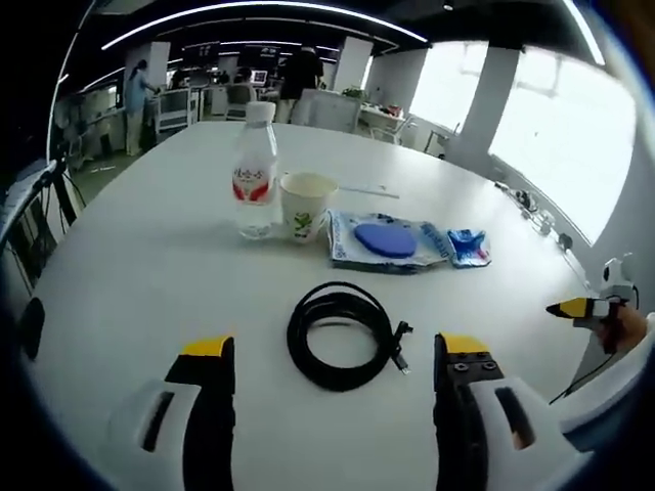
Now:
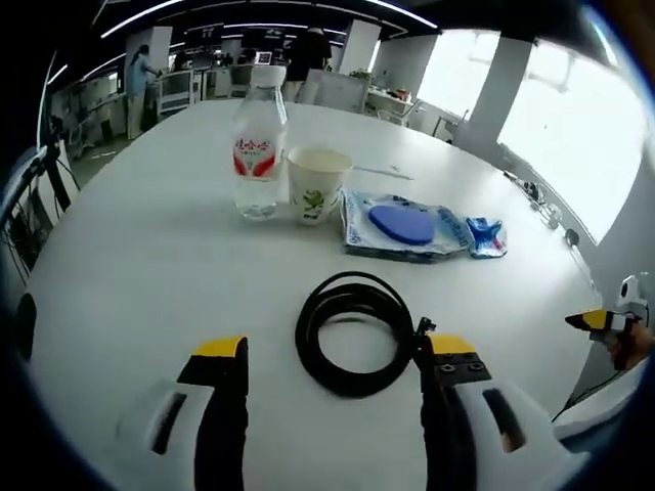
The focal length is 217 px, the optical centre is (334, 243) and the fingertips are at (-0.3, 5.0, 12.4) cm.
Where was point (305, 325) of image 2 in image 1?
[295, 329]
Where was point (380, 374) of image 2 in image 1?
[362, 370]
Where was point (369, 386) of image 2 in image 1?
[353, 380]
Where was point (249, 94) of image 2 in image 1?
[245, 124]
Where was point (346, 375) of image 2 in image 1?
[332, 371]
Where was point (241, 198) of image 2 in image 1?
[239, 220]
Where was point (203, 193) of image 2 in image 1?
[204, 214]
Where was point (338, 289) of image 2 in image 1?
[324, 298]
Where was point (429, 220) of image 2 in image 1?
[411, 235]
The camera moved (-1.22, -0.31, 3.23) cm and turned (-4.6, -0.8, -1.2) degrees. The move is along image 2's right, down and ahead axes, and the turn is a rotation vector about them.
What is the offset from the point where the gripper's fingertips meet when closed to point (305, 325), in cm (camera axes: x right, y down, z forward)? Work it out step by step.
Match in image 1: (295, 329)
Lens distortion: too large to triangulate
Depth ≈ 16.8 cm
Right of the camera ≈ -2.4 cm
Down from the camera ≈ 6.8 cm
Offset = (right, down, depth) − fingertips = (-2.4, 6.8, 16.8) − (-0.3, 5.0, 12.4) = (-2.1, 1.8, 4.4) cm
Between the fingers? no
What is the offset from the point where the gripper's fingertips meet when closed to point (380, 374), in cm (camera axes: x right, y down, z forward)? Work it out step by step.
Match in image 1: (362, 370)
Lens distortion: large, but it has little effect on this depth
With the camera's turn undone = (362, 370) rotated by (4.6, 0.8, 1.2) degrees = (361, 348)
Parallax in y = 348 − 374 = -26 px
Pixels from centre = 348 − 243 = 105 px
Depth = (focal length × move down − pixels from centre × move ahead) / parallax = (217 × (-0.31) − 105 × 3.23) / (-26) = (-67.27 − 339.15) / (-26) = -406.42 / (-26) = 15.6 cm
Right of the camera ≈ 3.8 cm
Down from the camera ≈ 11.2 cm
Offset = (right, down, depth) − fingertips = (3.8, 11.2, 15.6) − (-0.3, 5.0, 12.4) = (4.1, 6.2, 3.2) cm
Between the fingers? no
